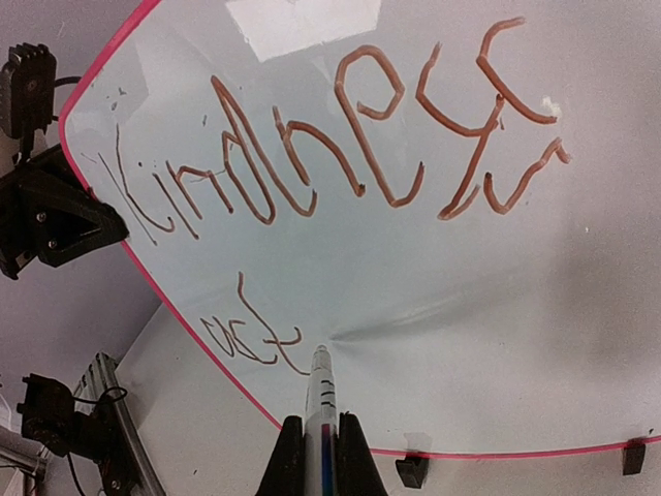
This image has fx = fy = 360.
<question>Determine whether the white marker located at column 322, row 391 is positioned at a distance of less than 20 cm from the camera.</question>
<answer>Yes</answer>
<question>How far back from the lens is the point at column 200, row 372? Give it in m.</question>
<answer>That's 0.424 m.</answer>
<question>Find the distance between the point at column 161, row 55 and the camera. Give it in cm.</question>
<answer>Looks like 11.5 cm.</answer>
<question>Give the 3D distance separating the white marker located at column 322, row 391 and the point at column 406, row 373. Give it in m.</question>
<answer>Looks like 0.066 m.</answer>
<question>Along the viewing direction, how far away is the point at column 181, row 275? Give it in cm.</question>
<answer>Its depth is about 19.1 cm.</answer>
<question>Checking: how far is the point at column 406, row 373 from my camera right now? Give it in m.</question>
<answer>0.168 m.</answer>
